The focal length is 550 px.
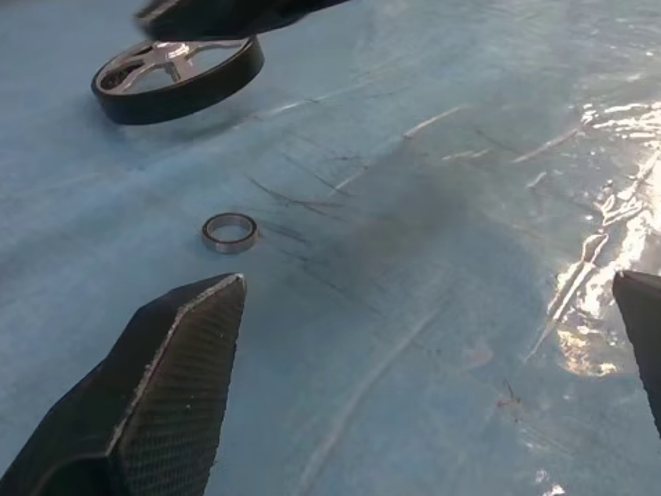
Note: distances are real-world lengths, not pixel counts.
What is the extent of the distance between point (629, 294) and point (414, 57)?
0.997 feet

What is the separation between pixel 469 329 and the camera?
0.169 meters

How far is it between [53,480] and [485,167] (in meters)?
0.225

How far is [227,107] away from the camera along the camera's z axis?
0.950ft

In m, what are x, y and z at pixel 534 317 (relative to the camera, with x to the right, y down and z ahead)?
(0.067, 0.023, 0.173)

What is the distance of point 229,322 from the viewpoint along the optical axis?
96 millimetres

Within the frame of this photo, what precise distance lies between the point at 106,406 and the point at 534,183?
0.217m

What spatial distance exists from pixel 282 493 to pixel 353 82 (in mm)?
252

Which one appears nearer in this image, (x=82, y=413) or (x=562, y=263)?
(x=82, y=413)

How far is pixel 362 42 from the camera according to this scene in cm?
38.7

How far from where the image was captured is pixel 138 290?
0.180 meters

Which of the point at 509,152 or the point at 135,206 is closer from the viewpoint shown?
the point at 135,206

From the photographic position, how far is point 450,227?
0.212 metres

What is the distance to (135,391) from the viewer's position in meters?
0.067

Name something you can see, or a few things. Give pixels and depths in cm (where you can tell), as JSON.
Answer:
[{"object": "small metal ring", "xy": [229, 232]}, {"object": "spoked rotor", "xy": [178, 71], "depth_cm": 25.6}]

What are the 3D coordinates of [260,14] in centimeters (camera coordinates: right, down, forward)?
(-1.4, -4.6, 10.7)

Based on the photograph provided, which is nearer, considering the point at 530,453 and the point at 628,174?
the point at 530,453

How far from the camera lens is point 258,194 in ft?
0.744
